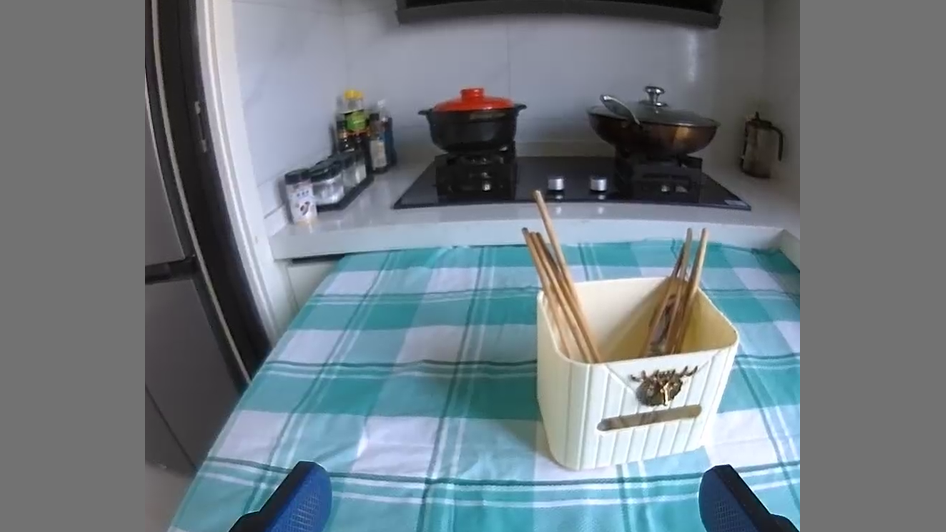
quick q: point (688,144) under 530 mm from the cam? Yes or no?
no
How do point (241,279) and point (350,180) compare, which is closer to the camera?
For point (241,279) versus point (350,180), closer to the camera is point (241,279).
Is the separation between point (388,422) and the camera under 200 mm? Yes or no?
no
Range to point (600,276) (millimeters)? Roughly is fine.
Point (600,276) sits 681 mm from the camera.
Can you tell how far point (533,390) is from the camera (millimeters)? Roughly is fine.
Point (533,390) lies at roughly 457 mm from the camera.
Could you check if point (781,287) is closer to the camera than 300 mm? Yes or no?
no
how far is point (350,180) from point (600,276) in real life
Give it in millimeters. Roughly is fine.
As the crow flies, point (600,276) to point (350,180) is 641 mm.
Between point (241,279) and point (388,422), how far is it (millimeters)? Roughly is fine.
Going straight from point (388,422) to point (241,279) covers 553 mm.
